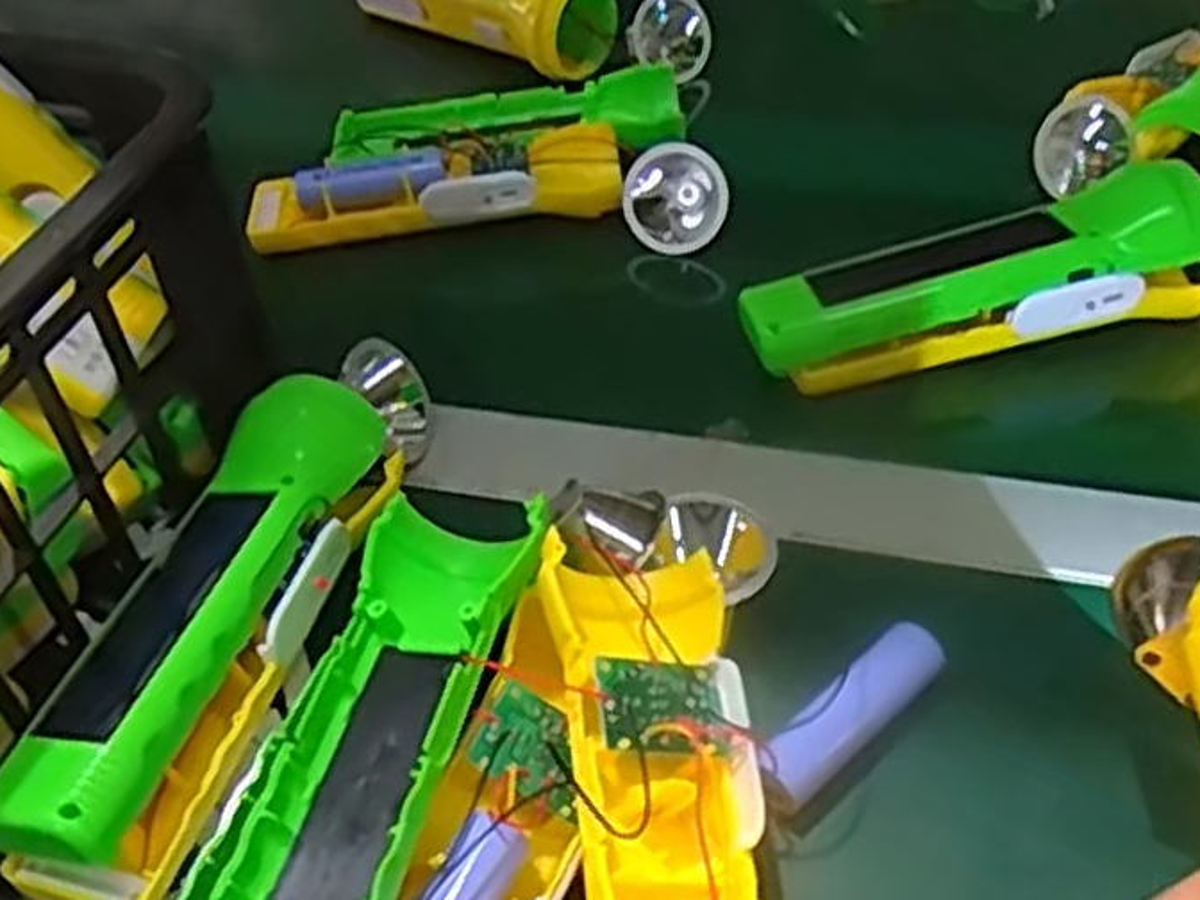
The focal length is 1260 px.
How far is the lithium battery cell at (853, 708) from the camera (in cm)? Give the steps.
Opposite edges: (766, 794), (932, 633)
True size: about 6.4 cm
Size in pixels = sqrt((932 - 766)^2 + (794 - 633)^2) = 231 px
Depth = focal length * true size / size in pixels = 1260 * 6.4 / 231 = 34.9 cm
